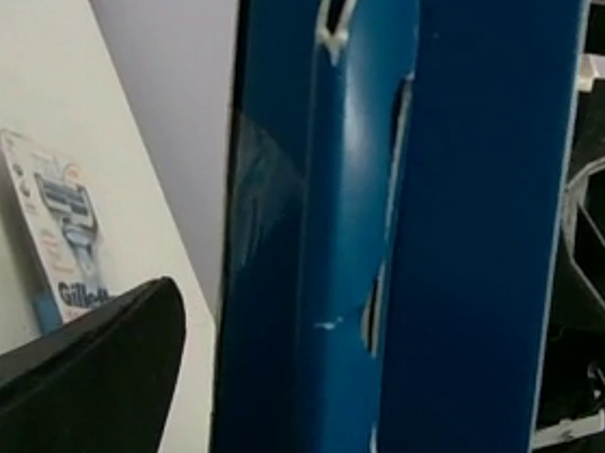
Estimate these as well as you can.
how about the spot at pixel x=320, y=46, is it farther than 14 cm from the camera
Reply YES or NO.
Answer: NO
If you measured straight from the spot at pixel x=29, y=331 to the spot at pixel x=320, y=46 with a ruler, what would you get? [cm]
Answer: 55.0 cm
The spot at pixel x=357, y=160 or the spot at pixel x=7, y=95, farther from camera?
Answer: the spot at pixel x=7, y=95
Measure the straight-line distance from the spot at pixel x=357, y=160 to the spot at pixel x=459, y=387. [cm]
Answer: 2.5 cm
